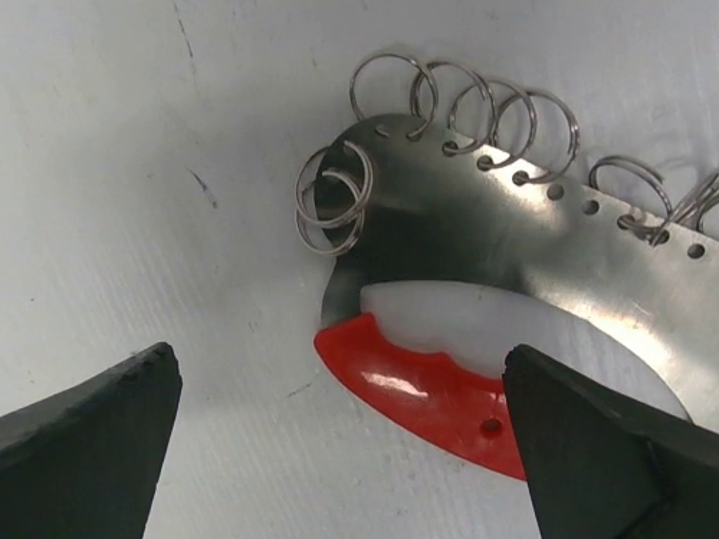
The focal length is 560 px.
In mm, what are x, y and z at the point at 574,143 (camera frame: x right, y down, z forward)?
(54, -32, 142)

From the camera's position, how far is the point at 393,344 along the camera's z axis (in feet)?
0.56

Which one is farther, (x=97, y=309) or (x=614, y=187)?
(x=97, y=309)

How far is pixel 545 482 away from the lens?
120mm

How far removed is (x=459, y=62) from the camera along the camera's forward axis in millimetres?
146

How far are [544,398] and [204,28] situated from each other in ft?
0.42

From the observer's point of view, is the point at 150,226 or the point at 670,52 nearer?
the point at 670,52

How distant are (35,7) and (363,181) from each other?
0.344ft

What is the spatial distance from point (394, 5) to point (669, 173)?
8.4cm

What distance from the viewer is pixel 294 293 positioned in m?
0.17

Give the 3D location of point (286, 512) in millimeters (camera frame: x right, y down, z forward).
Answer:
(-26, 85, 192)

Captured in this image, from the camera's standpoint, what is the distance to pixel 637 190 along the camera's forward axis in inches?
5.90

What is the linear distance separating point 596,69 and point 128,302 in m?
0.15

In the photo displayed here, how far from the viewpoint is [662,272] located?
155 mm

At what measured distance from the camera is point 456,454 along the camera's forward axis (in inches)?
6.86

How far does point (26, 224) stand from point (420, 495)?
15.5 cm

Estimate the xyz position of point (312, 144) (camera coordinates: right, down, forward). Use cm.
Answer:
(-1.3, -3.5, 15.8)

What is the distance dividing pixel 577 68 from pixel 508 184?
0.108 feet

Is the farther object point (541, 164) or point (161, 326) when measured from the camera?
point (161, 326)

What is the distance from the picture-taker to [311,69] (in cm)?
15.2

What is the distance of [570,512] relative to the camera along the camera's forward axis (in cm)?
10.7
